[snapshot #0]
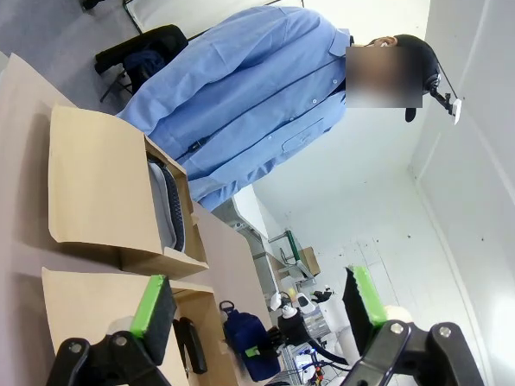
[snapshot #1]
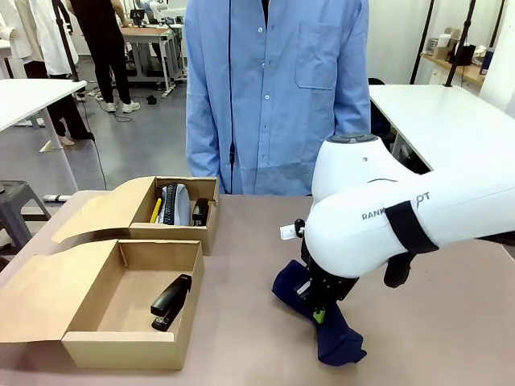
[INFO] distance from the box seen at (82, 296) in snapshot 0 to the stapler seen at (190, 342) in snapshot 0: 0.29 m
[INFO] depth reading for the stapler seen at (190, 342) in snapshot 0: 0.53 m
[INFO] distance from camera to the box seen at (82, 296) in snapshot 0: 0.30 m
